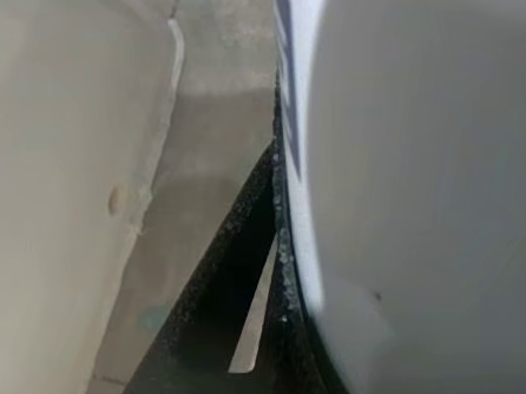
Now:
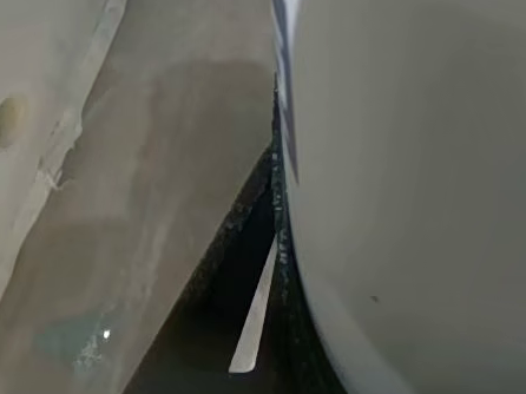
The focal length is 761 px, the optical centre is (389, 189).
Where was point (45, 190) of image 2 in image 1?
[134, 235]
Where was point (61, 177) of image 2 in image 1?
[143, 227]
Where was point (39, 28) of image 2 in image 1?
[127, 144]
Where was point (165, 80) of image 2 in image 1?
[197, 163]
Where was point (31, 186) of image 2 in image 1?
[128, 233]
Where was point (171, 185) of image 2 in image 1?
[206, 225]
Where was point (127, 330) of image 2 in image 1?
hidden
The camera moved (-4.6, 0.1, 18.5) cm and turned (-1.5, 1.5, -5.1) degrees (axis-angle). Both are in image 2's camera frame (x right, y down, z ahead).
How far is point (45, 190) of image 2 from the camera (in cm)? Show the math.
Same point in image 1: (134, 235)
Lens distortion: small
Corrected for the turn = (134, 235) rotated by (1.5, -1.5, 5.1) degrees = (110, 191)
Parallax in x = 110 - 45 = 65 px
Pixels from centre = 110 - 389 = -279 px
Depth = (focal length · move right - pixels from centre · move ahead) / parallax = (761 · (-4.6) - (-279) · 18.5) / 65 = (-3500.6 - (-5161.5)) / 65 = 1660.9 / 65 = 25.6 cm
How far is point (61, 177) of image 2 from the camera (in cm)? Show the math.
Same point in image 1: (143, 227)
Lens distortion: small
Corrected for the turn = (143, 227) rotated by (1.5, -1.5, 5.1) degrees = (119, 184)
Parallax in x = 119 - 61 = 58 px
Pixels from centre = 119 - 389 = -270 px
Depth = (focal length · move right - pixels from centre · move ahead) / parallax = (761 · (-4.6) - (-270) · 18.5) / 58 = (-3500.6 - (-4995)) / 58 = 1494.4 / 58 = 25.8 cm
